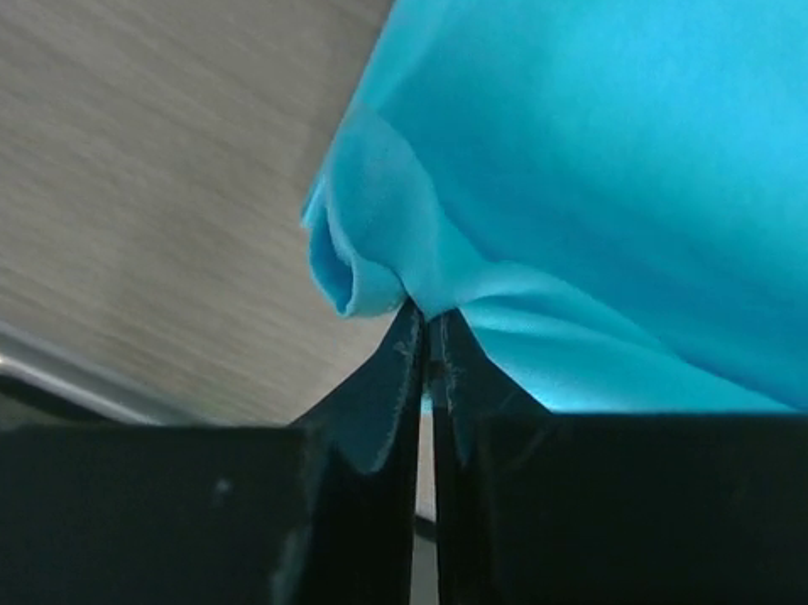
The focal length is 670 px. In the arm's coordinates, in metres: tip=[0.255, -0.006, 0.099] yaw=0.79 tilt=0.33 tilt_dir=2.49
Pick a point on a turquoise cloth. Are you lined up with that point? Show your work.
Turquoise cloth: at (665, 125)
Going straight down, the gripper lands at: (444, 146)
Error right in the image ≈ 0.073 m
Error up in the image ≈ 0.010 m
Image right, in the arm's axes = (cos(yaw), sin(yaw)) = (cos(0.79), sin(0.79)) = (0.704, 0.710)
Image up, in the arm's axes = (-sin(yaw), cos(yaw)) = (-0.710, 0.704)
Move = error right × image right + error up × image up = 0.073 × (0.704, 0.710) + 0.010 × (-0.710, 0.704) = (0.044, 0.059) m
Target = tip + move = (0.255, -0.006) + (0.044, 0.059) = (0.299, 0.053) m
Length of the move = √(0.044² + 0.059²) = 0.074 m
Lined up (within 0.02 m)? 0.074 ≥ 0.02, so no
